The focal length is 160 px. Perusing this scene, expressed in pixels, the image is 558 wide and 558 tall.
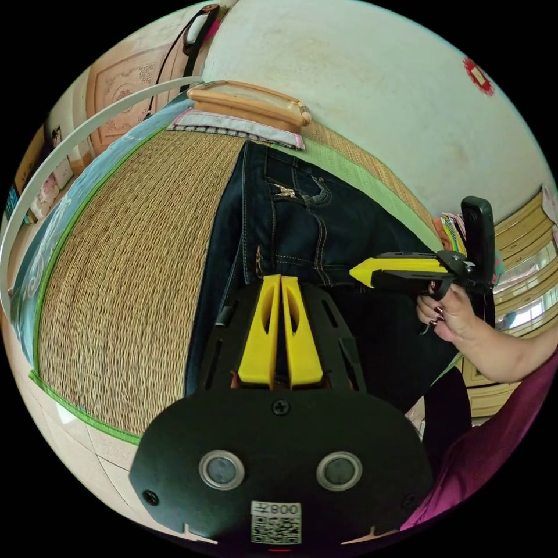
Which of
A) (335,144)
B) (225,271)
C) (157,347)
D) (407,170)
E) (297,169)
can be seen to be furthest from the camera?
(407,170)

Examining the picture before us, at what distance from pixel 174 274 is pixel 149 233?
100 millimetres

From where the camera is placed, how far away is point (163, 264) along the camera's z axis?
23.2 centimetres

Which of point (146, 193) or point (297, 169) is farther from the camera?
point (297, 169)

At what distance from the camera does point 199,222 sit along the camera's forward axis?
28.1cm

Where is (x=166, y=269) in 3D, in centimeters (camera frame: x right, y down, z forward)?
(-19.2, -2.6, 23.3)

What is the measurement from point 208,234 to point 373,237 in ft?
1.550

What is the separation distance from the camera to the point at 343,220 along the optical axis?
41.5 centimetres

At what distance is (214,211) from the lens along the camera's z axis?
0.301 m

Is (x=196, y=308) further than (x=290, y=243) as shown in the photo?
No

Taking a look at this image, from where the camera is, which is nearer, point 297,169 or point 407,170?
point 297,169

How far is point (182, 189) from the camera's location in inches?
11.29

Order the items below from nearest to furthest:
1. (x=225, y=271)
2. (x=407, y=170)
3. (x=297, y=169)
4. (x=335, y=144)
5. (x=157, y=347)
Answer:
1. (x=157, y=347)
2. (x=225, y=271)
3. (x=297, y=169)
4. (x=335, y=144)
5. (x=407, y=170)

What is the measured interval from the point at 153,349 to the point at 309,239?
0.348 metres

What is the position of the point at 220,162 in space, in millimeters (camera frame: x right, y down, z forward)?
(-167, -330, 352)

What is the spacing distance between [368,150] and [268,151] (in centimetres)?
113.5

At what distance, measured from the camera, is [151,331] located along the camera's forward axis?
0.196m

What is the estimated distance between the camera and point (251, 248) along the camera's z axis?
0.288m

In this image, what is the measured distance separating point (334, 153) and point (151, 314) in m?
0.956

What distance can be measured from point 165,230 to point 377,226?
621 millimetres

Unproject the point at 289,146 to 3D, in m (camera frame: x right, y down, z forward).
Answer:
(0.027, -0.514, 0.484)

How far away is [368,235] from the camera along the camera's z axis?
1.494 feet

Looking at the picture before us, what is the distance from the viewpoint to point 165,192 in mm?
267
